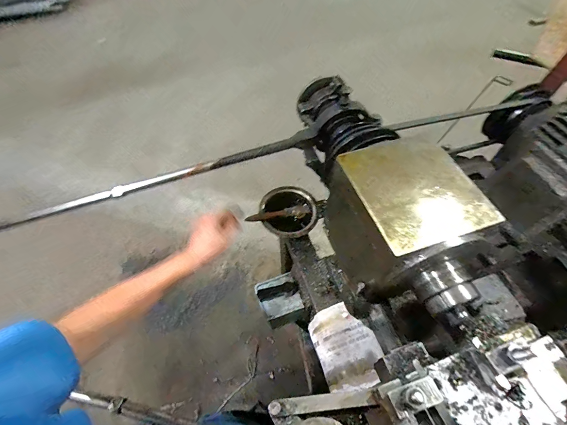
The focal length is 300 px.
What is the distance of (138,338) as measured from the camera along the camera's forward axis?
1297 mm

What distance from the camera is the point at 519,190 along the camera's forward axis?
0.508 m

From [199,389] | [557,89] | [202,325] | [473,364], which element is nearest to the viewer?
[473,364]

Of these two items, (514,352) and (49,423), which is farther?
(514,352)

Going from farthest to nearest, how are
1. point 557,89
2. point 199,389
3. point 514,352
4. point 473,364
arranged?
point 199,389 > point 557,89 > point 473,364 > point 514,352

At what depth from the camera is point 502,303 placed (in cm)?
89.4

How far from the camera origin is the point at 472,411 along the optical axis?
0.352 meters

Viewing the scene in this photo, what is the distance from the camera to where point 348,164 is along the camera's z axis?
435 millimetres

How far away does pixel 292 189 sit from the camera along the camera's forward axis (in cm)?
72.0

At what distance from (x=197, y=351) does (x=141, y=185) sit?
3.238 ft

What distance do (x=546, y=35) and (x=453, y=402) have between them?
2.725 ft

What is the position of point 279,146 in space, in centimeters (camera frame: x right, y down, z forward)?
(-0.8, -12.4, 56.8)

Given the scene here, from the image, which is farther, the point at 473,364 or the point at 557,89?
the point at 557,89

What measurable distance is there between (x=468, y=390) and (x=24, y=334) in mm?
487

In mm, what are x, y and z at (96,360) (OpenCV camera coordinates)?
(-766, 607, 1240)

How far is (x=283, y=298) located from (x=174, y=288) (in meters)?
0.870

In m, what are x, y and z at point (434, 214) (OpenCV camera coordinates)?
(0.194, 0.002, 0.389)

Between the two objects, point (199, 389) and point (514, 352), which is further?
point (199, 389)

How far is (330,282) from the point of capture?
0.656 m

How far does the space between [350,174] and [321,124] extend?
0.570 ft

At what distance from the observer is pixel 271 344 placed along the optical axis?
124.8 cm

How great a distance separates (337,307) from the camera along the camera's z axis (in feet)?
1.957

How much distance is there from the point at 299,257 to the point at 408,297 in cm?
25.7
